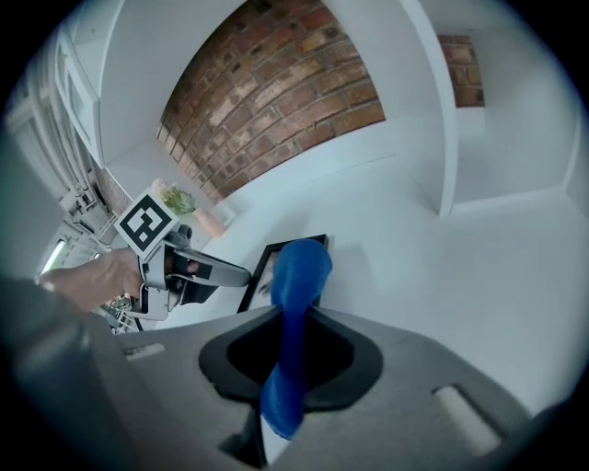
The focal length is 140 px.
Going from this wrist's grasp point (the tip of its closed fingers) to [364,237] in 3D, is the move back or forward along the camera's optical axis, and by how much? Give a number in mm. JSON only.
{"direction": "forward", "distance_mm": 72}

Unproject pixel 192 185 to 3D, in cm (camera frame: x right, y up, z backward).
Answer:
(-43.7, 20.5, -50.2)

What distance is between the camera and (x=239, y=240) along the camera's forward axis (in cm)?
37.0

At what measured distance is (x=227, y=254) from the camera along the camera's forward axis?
13.84 inches

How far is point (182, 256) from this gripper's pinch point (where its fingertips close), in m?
0.137

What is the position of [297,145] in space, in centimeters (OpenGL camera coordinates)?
(0.9, 27.1, -38.9)

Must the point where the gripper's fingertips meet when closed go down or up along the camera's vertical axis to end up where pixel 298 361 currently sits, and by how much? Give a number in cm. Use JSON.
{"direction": "down", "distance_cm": 4.5}

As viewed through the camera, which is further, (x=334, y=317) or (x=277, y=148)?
(x=277, y=148)

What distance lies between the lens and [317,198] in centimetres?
30.7

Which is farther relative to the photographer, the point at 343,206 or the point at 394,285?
the point at 343,206

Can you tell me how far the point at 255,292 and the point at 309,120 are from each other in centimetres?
43.3

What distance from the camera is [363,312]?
123 mm

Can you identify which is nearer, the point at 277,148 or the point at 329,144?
the point at 329,144

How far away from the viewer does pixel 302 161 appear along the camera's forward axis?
351 mm

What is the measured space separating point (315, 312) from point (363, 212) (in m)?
0.175

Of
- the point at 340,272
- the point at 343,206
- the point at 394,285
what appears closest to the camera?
the point at 394,285

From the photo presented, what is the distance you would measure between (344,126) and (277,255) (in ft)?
1.240

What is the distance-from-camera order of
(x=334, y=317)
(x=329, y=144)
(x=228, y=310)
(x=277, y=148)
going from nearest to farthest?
(x=334, y=317), (x=228, y=310), (x=329, y=144), (x=277, y=148)

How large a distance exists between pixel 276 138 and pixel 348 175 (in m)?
0.257

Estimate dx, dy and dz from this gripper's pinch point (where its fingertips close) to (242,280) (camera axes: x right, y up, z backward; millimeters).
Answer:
(-72, -18, -90)

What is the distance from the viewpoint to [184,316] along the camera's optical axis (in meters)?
0.251

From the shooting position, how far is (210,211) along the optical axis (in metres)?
0.548

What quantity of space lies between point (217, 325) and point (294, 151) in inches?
18.26

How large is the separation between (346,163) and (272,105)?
268 millimetres

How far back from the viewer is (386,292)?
0.403 feet

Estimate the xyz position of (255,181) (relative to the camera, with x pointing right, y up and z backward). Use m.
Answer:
(-0.131, 0.172, -0.439)

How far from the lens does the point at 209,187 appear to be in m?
0.615
